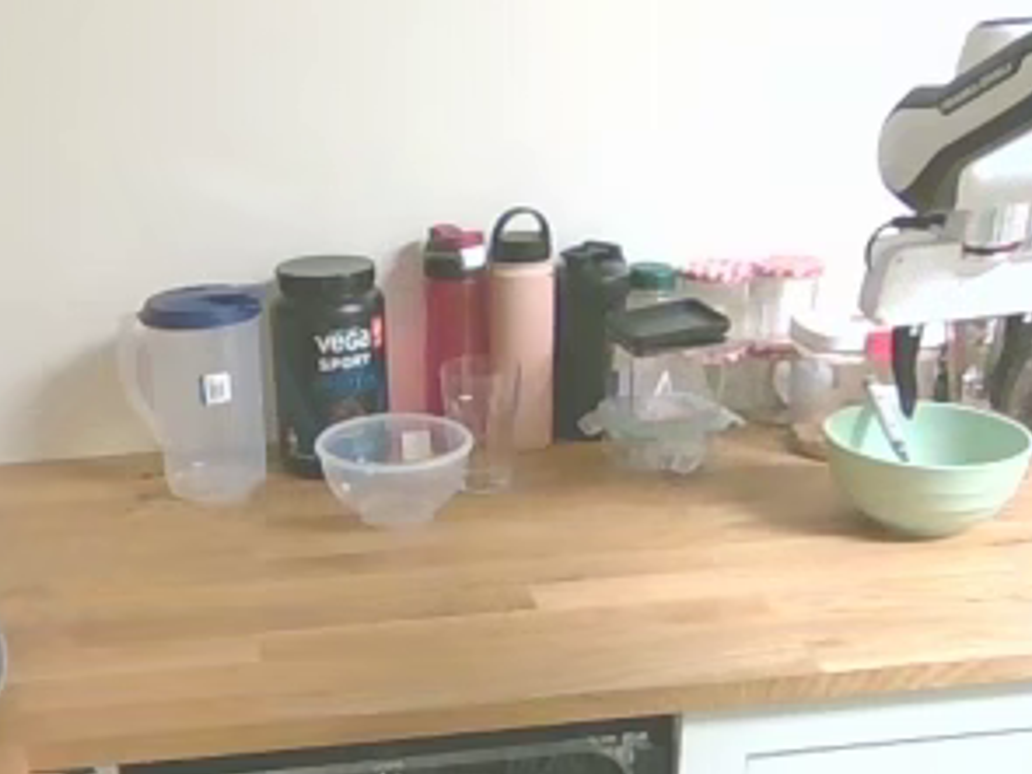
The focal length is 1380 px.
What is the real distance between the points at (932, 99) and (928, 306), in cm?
23.8
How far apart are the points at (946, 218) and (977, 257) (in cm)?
4.4
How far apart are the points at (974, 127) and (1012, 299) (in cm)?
29.2
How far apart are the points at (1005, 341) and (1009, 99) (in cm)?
37.2
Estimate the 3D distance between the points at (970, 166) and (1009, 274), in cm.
22.9
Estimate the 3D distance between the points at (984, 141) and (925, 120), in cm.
6.9
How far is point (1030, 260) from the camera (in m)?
1.213
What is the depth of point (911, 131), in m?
1.054
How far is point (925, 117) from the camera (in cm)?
104.1
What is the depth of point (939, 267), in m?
1.207
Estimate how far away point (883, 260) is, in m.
1.199
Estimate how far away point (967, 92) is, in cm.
99.0
